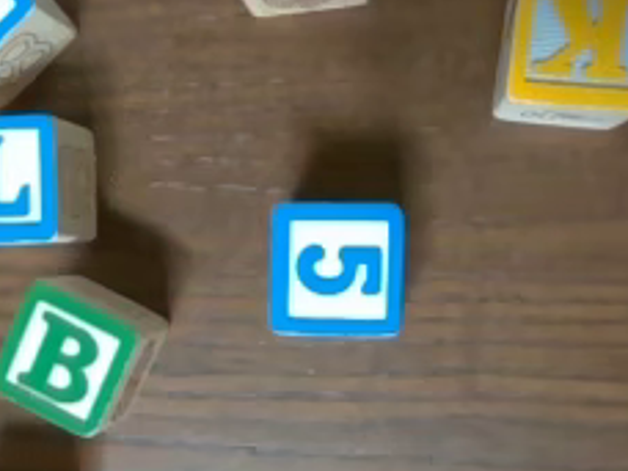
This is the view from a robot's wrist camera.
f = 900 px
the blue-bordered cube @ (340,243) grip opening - 1.2 inches
